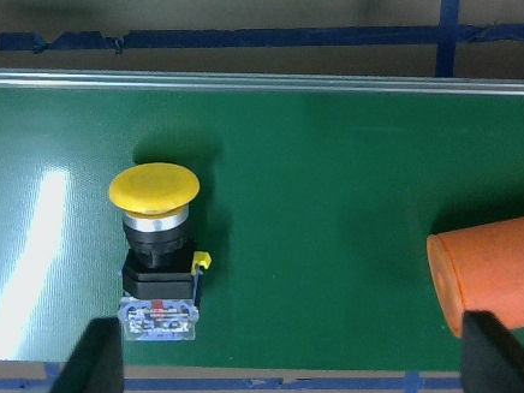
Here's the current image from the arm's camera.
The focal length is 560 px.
The gripper, to aim squarely at the yellow-capped button @ (152, 188), must move in the image up.
Relative to the end effector, the yellow-capped button @ (152, 188) falls on the left.
